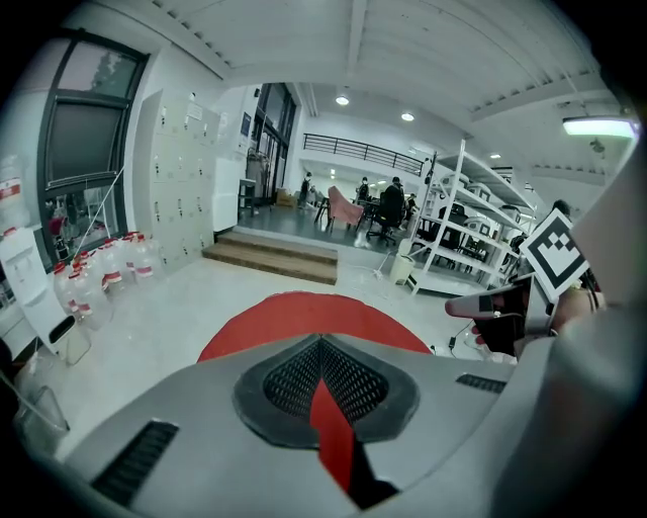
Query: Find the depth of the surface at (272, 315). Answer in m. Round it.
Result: Approximately 0.3 metres
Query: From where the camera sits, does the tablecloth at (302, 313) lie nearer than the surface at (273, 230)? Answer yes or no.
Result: Yes
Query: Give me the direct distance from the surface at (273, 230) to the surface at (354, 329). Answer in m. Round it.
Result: Approximately 2.2 metres
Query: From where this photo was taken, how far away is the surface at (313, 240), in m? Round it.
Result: Approximately 2.2 metres
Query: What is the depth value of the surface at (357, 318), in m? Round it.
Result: Approximately 0.4 metres
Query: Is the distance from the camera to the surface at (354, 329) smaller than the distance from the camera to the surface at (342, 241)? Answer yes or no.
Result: Yes
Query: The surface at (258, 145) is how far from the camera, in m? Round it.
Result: Approximately 3.3 metres
